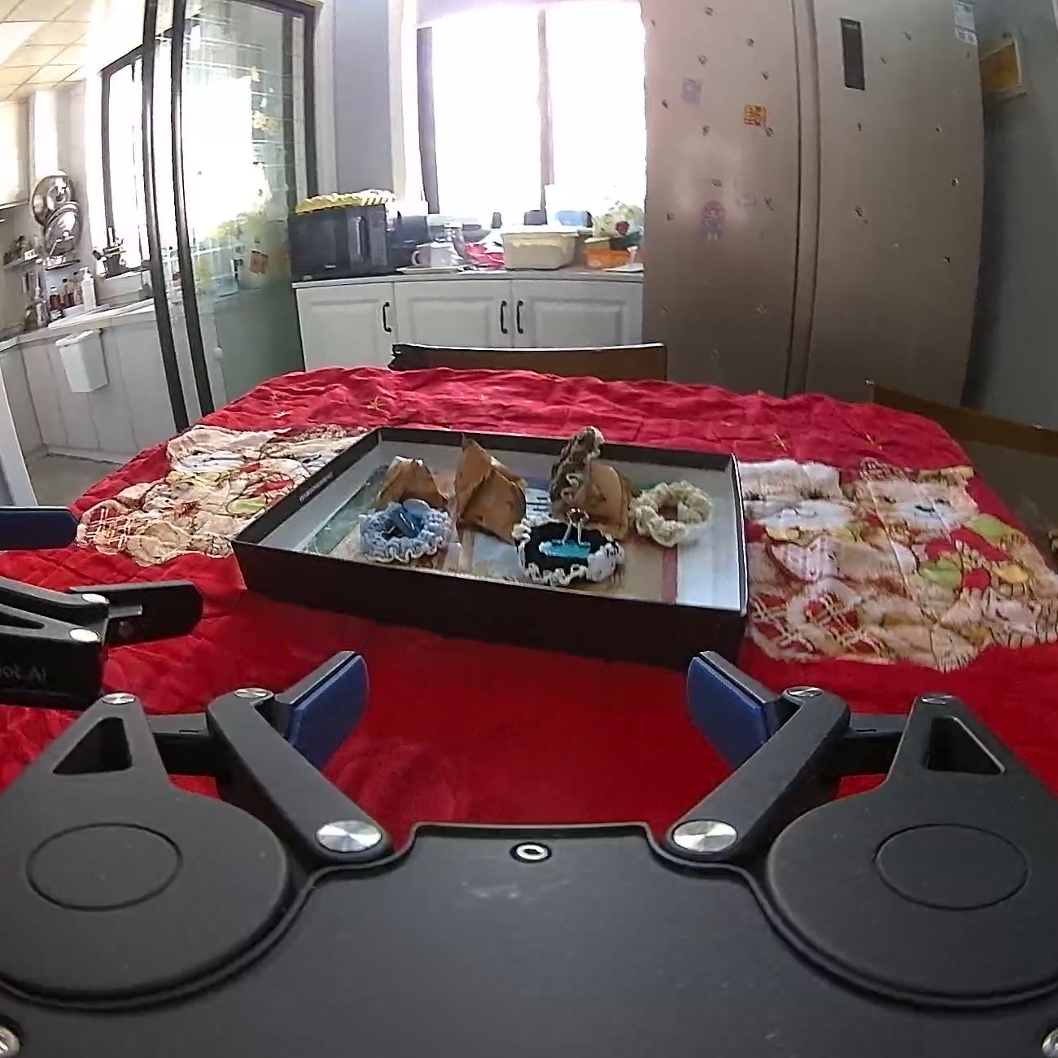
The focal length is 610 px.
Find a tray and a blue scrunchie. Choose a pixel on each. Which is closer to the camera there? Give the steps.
Tray: at (472, 592), depth ~ 33.0 cm
Blue scrunchie: at (408, 531), depth ~ 42.7 cm
Compare the depths: 33.0 < 42.7
Closer to the camera: tray
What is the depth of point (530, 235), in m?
1.934
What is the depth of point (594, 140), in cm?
203.5
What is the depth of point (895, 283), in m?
1.261
